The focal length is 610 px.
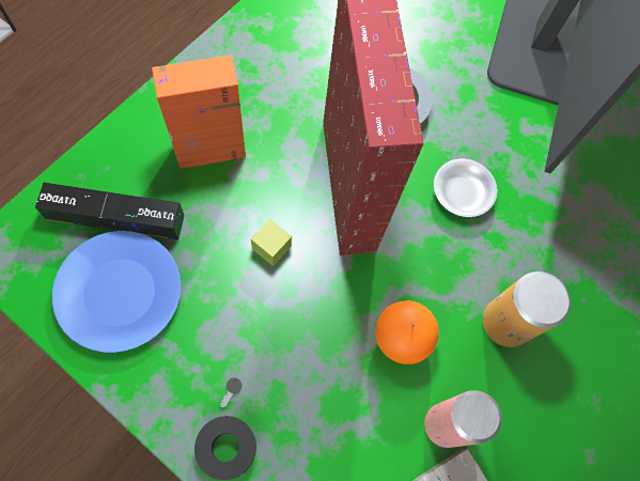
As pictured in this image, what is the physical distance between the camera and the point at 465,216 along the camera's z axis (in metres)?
0.834

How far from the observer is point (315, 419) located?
29.44 inches

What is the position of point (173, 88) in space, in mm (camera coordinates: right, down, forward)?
(-166, -173, 697)

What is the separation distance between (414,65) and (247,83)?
0.839 feet

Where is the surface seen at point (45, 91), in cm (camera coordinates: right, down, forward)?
(-82.2, -44.6, 183.8)

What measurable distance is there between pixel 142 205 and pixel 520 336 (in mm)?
496

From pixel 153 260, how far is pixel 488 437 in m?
0.460

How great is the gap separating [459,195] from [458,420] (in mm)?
347

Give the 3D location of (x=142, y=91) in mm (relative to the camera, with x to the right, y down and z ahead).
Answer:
(-259, -217, 895)

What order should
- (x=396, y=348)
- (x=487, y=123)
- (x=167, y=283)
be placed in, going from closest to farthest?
(x=396, y=348) → (x=167, y=283) → (x=487, y=123)

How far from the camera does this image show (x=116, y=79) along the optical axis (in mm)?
1867

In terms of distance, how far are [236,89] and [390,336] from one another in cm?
34.1

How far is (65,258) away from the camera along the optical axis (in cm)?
80.0

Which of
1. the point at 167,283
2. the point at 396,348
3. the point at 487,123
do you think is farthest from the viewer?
the point at 487,123

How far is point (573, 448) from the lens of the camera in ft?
2.474

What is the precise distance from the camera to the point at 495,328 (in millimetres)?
764

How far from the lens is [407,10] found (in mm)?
977

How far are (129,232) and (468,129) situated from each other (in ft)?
1.650

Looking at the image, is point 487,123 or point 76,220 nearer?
point 76,220

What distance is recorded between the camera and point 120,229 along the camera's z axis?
0.810 m

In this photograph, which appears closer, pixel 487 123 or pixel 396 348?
pixel 396 348

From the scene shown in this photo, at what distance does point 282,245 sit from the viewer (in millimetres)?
784
